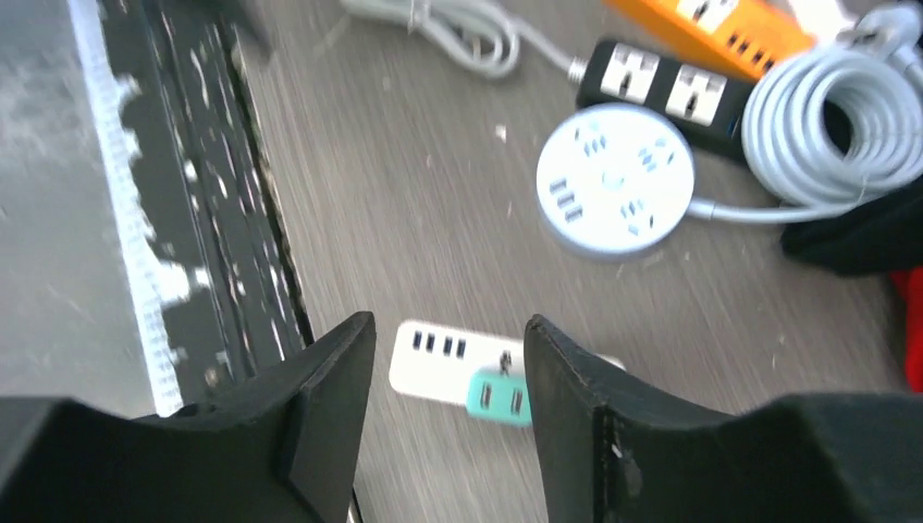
Query: If the white power strip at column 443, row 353 were moved halfway toward the yellow plug at column 735, row 37, would it then be left of the yellow plug at column 735, row 37 in the camera's view?
Result: yes
Query: To put the yellow plug at column 735, row 37 dead centre, is aiming the camera a bit more to the left the correct fix?
Result: no
Query: Suppose the picture is drawn on a screen starting at its top row. Which shows up first, the teal plug at column 497, row 394 or the yellow plug at column 735, row 37?
Result: the yellow plug
